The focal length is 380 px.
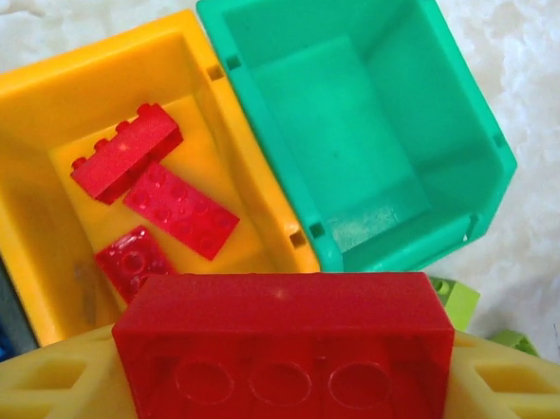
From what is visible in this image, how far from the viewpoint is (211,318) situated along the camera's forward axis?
67 millimetres

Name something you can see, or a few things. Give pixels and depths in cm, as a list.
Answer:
- orange bin [40, 100]: 17.5 cm
- green bin [457, 109]: 20.9 cm
- red brick [283, 341]: 6.5 cm

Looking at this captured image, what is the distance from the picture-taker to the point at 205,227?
0.749ft

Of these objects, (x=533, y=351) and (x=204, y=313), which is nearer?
(x=204, y=313)

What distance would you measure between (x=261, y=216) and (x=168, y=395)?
13.9 cm

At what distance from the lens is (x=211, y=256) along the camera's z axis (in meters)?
0.230

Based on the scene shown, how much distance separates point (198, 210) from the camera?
0.227 meters

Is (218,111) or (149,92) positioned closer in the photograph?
(218,111)

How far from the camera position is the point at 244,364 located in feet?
0.220

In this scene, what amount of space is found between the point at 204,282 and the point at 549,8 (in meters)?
0.375

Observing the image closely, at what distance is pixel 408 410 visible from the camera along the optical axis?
70mm

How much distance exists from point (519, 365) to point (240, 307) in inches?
2.14

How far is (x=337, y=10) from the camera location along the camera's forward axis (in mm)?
230

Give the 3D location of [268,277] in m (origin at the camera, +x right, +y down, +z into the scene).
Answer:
(-0.002, 0.014, 0.076)

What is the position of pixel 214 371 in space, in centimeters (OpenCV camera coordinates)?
(-1.2, 2.9, 6.8)

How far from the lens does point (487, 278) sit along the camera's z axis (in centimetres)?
27.6

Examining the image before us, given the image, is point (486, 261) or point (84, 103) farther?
point (486, 261)

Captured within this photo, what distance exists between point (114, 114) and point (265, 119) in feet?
0.340
